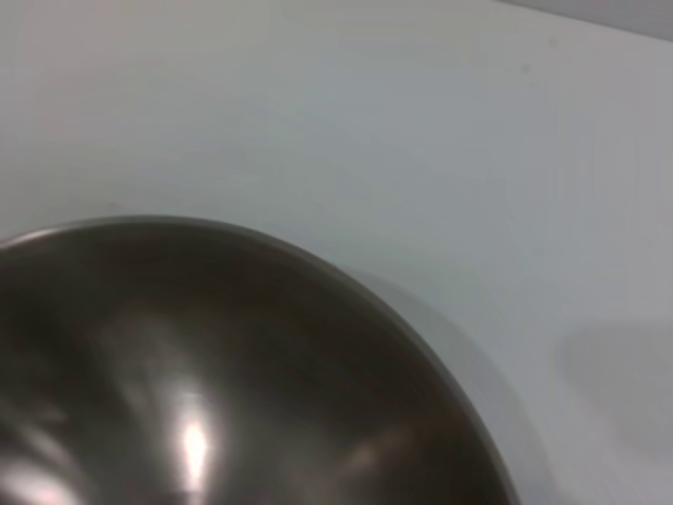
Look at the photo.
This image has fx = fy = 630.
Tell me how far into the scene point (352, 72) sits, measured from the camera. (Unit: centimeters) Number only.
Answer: 32.8
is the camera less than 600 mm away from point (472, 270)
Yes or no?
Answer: yes
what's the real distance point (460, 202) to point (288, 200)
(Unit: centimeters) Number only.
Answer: 7.9
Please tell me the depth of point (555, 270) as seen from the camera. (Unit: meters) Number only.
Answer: 0.273
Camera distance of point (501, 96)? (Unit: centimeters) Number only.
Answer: 31.6
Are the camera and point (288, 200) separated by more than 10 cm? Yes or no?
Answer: yes
